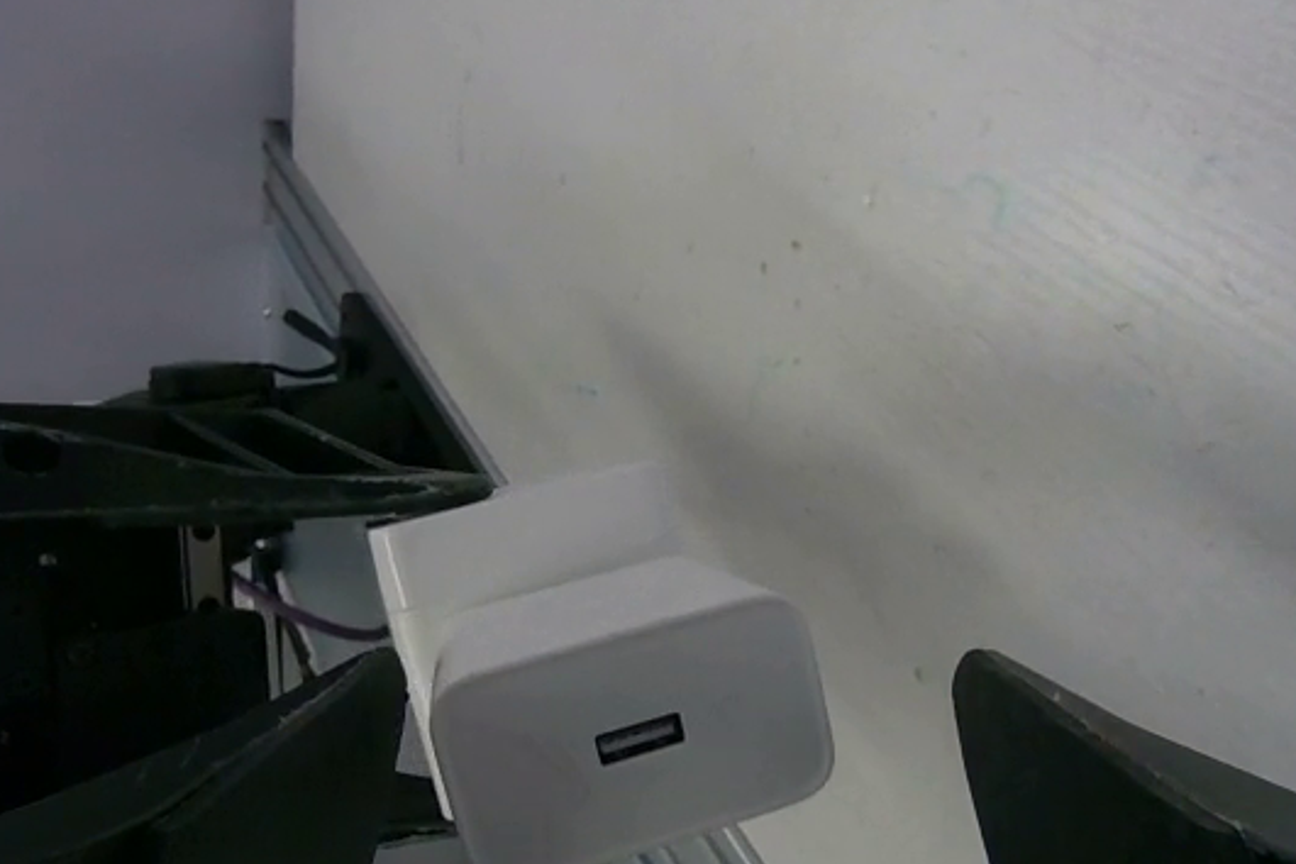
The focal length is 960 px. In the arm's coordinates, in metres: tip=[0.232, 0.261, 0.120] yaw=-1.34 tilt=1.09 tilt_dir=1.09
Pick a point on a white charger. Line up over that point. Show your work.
White charger: pixel (616, 696)
Where the gripper would land: (679, 667)
Gap right in the image ≈ 0.011 m (measured in the arm's xy plane; from this camera angle, the point appears left of the landing spot)
Gap up in the image ≈ 0.005 m (measured in the arm's xy plane; from this camera angle, the point appears below the landing spot)
Image right, in the arm's axes = (cos(yaw), sin(yaw)) = (cos(-1.34), sin(-1.34)) = (0.229, -0.973)
Image up, in the arm's axes = (-sin(yaw), cos(yaw)) = (0.973, 0.229)
Move = gap right · image right + gap up · image up = 0.011 · (0.229, -0.973) + 0.005 · (0.973, 0.229) = (0.007, -0.010) m
New position = tip + move = (0.232, 0.261) + (0.007, -0.010) = (0.239, 0.251) m
Distance to move = √(0.007² + (-0.010)²) = 0.012 m
Already lined up (within 0.02 m)? 0.012 < 0.02, so yes
